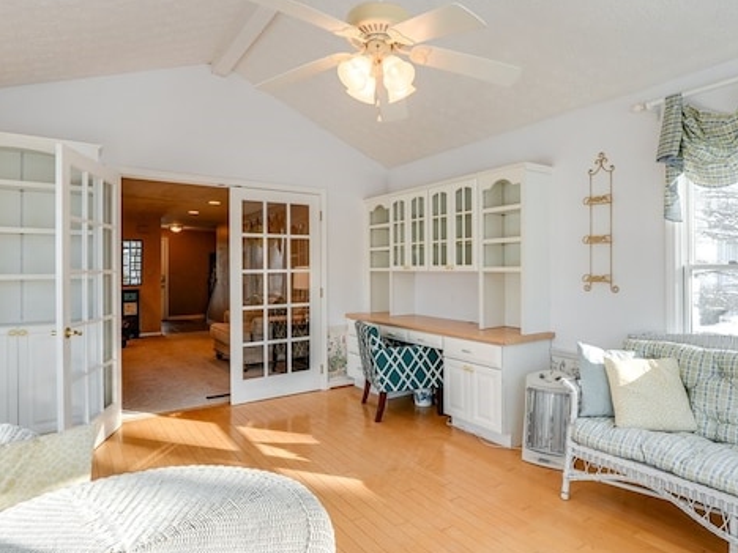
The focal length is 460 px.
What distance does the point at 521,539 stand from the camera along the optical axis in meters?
2.19

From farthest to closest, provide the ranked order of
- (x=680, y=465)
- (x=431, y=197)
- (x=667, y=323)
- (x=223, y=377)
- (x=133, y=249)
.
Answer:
(x=133, y=249), (x=223, y=377), (x=431, y=197), (x=667, y=323), (x=680, y=465)

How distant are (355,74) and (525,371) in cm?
257

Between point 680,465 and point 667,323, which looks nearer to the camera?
point 680,465

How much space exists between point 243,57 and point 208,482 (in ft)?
12.2

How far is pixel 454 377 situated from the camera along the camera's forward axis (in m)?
3.71

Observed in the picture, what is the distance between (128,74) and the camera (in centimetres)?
406

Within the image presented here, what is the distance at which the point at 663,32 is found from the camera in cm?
247

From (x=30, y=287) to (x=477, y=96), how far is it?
3.68 meters

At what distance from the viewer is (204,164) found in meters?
4.41

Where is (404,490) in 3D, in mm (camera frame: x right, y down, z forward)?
(217, 1257, 2726)

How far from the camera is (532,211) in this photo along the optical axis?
11.4 ft

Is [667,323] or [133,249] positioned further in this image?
[133,249]

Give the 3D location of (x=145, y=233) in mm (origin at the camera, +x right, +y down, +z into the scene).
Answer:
(-4490, -870, 9739)

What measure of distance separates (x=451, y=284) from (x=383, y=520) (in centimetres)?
262

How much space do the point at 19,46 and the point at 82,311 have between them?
1721mm

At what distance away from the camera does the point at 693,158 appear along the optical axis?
8.59 ft

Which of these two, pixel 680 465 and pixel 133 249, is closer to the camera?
pixel 680 465

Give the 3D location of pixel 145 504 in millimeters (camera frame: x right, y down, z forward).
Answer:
(-646, 668, 1414)

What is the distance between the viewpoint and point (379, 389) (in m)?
3.84

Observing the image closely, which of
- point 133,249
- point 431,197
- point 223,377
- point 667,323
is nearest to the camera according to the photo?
point 667,323

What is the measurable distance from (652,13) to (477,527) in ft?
9.34

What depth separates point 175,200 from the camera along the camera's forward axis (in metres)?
6.99
